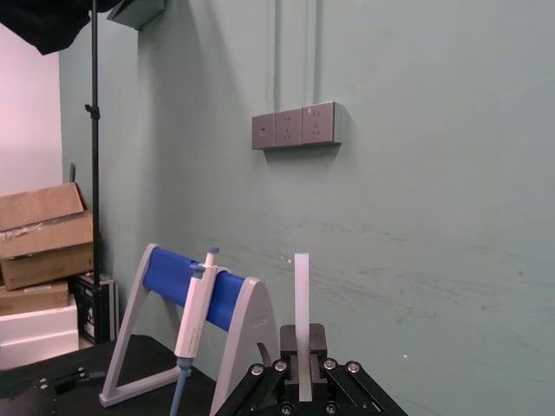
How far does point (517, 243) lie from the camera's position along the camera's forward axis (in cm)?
54.1

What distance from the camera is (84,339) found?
1.63 meters

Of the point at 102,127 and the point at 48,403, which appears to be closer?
the point at 48,403

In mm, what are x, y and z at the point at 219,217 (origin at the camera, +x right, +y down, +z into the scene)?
(-190, 14, 1066)

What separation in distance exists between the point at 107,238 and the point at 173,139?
0.78 metres

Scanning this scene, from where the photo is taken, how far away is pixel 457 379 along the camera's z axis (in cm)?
60.8

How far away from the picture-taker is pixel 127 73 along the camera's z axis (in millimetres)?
1484

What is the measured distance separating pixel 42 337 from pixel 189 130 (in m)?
1.13

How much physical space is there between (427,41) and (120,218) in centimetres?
144.0

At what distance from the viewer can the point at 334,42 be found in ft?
2.49

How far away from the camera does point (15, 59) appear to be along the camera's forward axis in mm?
2063

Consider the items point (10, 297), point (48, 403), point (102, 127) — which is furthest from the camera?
point (102, 127)

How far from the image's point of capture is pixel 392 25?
2.187ft

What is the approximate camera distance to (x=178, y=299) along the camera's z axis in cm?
51.6

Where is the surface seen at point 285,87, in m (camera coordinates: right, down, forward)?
(0.012, -0.320, 0.862)

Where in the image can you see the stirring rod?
(301, 295)

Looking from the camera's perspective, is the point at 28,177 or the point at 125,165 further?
the point at 28,177

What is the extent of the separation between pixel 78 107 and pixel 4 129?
19.33 inches
